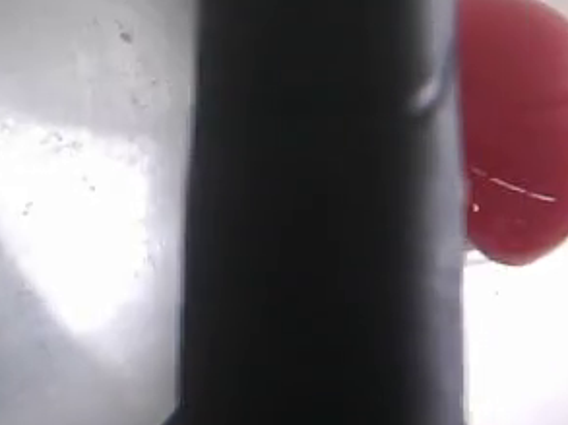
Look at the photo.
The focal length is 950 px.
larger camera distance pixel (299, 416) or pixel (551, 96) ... Pixel (551, 96).
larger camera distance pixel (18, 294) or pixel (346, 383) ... Pixel (18, 294).
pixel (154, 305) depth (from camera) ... 21.9 centimeters.
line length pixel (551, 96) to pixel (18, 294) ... 15.8 centimeters.
